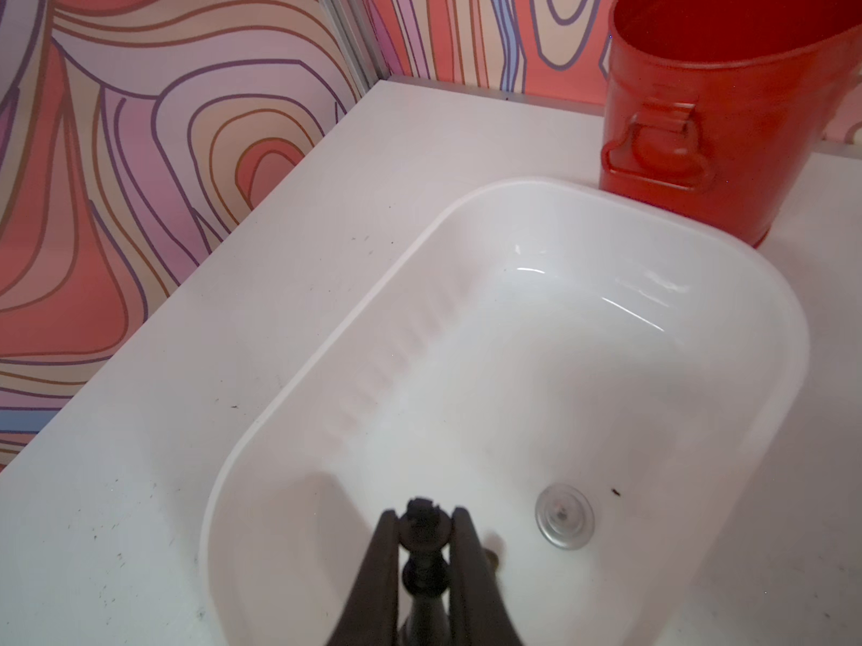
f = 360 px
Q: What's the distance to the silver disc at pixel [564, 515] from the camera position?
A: about 17.4 cm
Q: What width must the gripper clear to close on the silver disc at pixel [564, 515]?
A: about 2.7 cm
